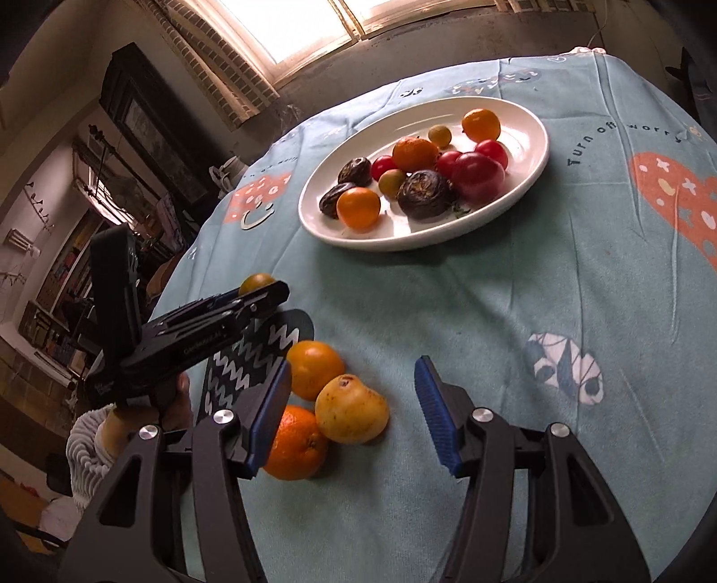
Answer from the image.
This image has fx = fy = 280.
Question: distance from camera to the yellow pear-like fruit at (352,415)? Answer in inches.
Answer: The yellow pear-like fruit at (352,415) has a depth from the camera of 4.9 inches.

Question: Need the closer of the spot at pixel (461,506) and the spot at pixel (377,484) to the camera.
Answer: Checking the spot at pixel (461,506) against the spot at pixel (377,484), the one with less depth is the spot at pixel (461,506).

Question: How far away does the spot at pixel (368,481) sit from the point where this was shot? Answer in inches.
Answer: The camera sees the spot at pixel (368,481) at a depth of 4.9 inches.

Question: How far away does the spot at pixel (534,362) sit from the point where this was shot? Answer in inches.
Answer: The spot at pixel (534,362) has a depth from the camera of 4.2 inches.

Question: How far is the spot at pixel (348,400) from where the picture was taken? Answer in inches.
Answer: Seen from the camera, the spot at pixel (348,400) lies at a depth of 5.0 inches.

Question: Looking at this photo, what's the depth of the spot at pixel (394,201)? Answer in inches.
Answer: In camera coordinates, the spot at pixel (394,201) has a depth of 9.4 inches.

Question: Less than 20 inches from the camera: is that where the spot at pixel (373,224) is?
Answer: yes

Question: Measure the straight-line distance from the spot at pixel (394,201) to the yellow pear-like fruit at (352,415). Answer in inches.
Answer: In the real scene, the spot at pixel (394,201) and the yellow pear-like fruit at (352,415) are separated by 7.3 inches, point to point.

